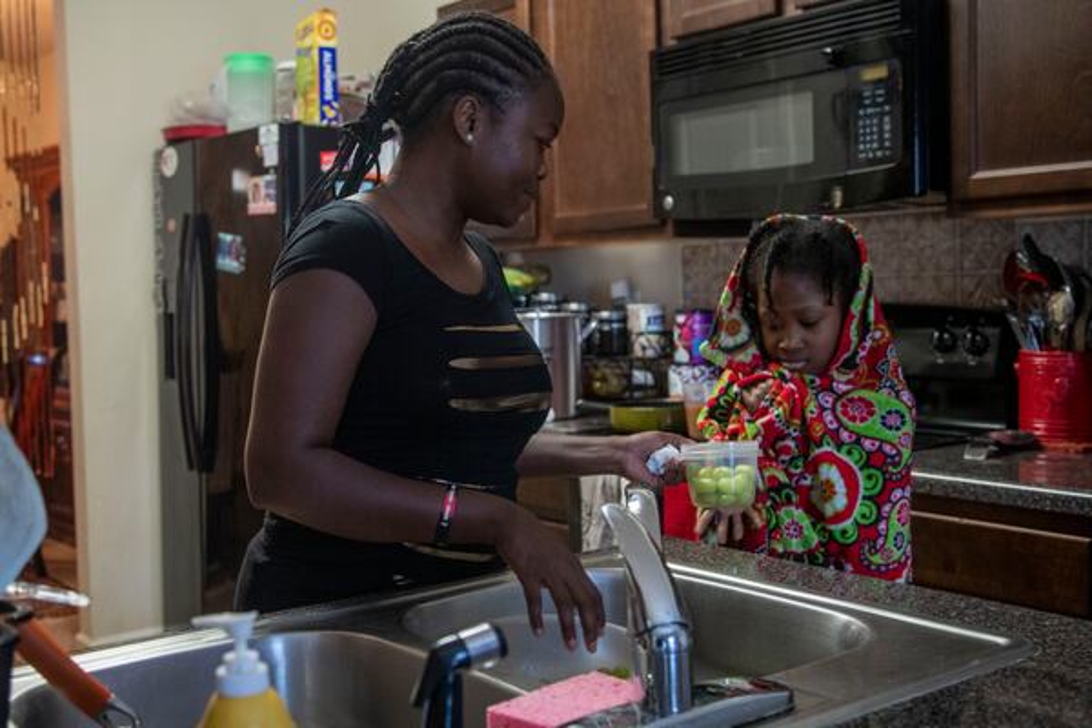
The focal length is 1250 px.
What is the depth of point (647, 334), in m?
3.50
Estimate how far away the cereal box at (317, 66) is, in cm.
354.7
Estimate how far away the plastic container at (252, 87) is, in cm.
376.4
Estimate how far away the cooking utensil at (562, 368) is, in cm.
339.1
